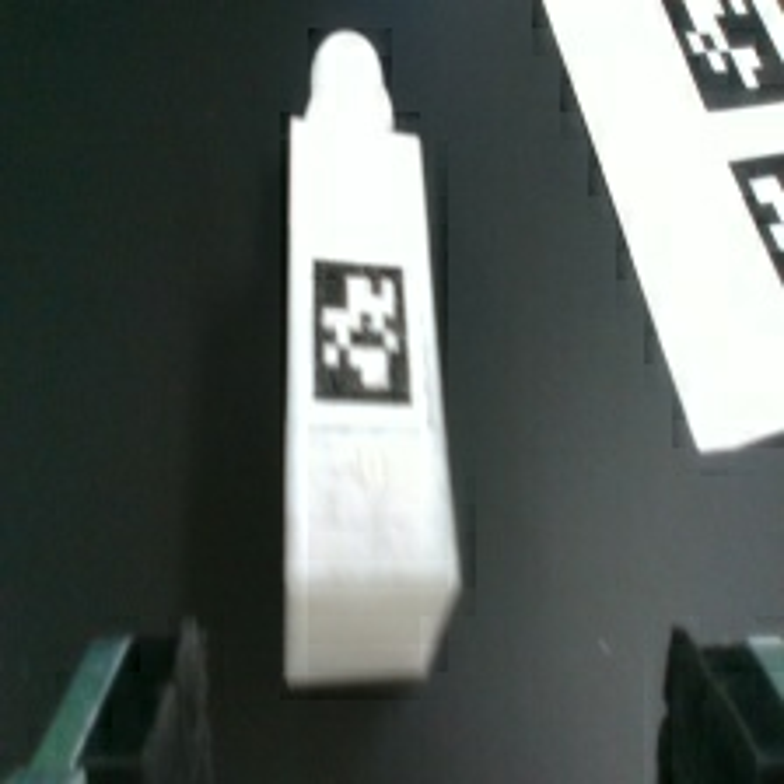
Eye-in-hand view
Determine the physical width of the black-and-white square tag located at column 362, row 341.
0.018 m
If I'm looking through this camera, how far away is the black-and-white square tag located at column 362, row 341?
0.111 m
